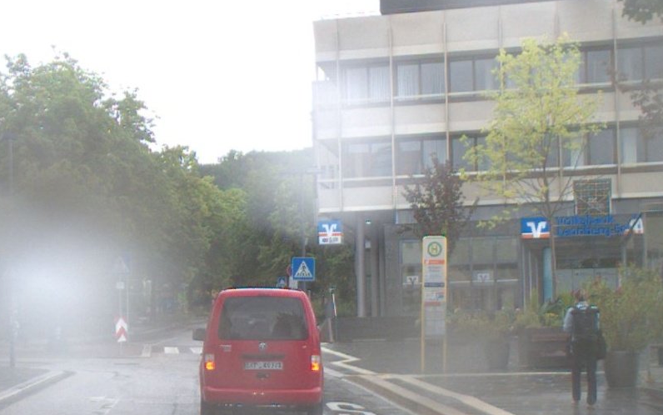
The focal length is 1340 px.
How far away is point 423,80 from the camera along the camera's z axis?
68.3 meters

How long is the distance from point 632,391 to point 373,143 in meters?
44.0

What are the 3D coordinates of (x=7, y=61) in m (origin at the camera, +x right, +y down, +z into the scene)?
(-14.75, -6.39, 60.98)

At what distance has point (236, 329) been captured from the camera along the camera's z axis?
58.9 feet

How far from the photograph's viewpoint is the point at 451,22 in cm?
6342

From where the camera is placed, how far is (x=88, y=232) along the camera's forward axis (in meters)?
45.8

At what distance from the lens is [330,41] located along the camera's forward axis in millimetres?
64307

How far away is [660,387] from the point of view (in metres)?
20.8

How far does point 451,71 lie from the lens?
6442 centimetres

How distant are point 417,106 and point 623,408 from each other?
4222cm

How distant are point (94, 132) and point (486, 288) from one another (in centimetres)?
1851

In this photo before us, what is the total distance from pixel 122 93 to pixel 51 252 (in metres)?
23.2

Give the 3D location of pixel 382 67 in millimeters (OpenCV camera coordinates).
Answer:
(2426, -6335, 65492)

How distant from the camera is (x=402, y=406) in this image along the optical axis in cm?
2267

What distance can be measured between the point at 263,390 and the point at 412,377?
10369 millimetres

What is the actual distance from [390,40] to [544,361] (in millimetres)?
34416

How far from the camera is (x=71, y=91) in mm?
61606

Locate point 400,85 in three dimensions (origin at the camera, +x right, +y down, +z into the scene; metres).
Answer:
(3.21, -5.50, 65.01)
